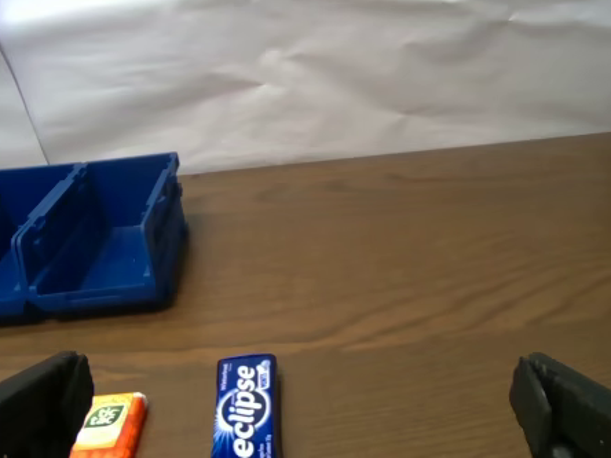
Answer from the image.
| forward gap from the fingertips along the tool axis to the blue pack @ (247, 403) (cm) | 11 |
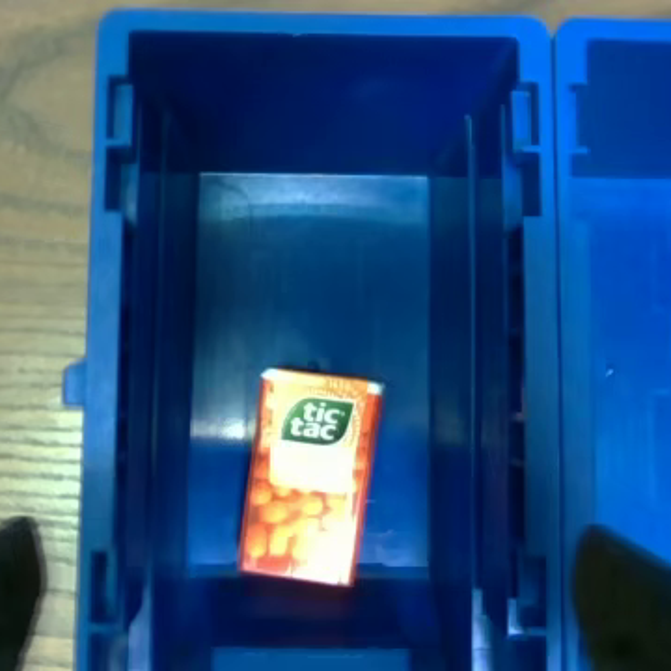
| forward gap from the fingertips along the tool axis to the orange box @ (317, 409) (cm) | 7 |
